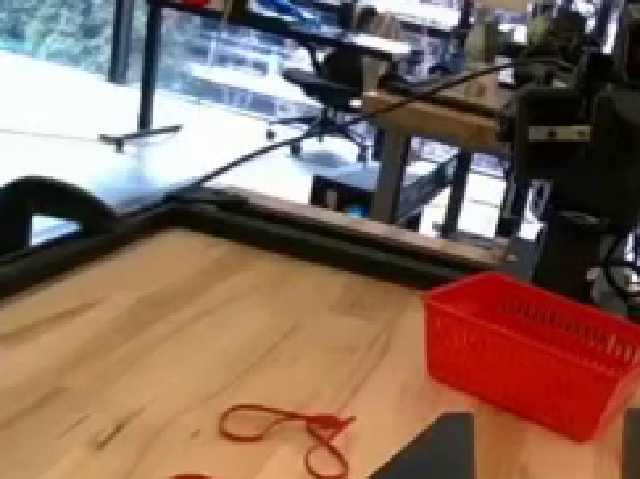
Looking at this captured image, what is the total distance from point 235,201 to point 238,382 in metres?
0.35

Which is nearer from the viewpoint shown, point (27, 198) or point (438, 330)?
point (438, 330)

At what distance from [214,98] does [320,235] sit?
11.355ft

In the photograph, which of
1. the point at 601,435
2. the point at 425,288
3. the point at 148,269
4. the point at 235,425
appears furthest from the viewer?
the point at 425,288

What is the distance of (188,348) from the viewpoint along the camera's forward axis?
58.0 centimetres

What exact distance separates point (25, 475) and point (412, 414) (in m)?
0.22

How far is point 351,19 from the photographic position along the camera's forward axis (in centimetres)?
348.2

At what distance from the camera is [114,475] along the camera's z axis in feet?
1.42

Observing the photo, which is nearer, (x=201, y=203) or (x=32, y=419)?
(x=32, y=419)

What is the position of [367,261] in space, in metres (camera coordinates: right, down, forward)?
(0.046, 0.021, 0.786)

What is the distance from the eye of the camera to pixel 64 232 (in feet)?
2.39

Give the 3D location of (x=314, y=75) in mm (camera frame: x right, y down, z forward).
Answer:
(-4, -620, 3357)

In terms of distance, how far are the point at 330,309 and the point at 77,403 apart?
0.795 feet

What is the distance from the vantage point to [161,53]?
4214mm

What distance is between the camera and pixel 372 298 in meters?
0.73

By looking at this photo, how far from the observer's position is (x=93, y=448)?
45.1 centimetres

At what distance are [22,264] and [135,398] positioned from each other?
0.18m

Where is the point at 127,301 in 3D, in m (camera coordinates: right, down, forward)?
(-0.134, 0.046, 0.645)

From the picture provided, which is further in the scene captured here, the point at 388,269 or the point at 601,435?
the point at 388,269

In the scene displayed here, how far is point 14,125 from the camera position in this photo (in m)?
4.41

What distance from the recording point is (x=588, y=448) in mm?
519

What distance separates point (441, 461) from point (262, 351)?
511 millimetres

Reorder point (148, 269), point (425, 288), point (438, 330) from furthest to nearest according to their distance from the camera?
point (425, 288)
point (148, 269)
point (438, 330)
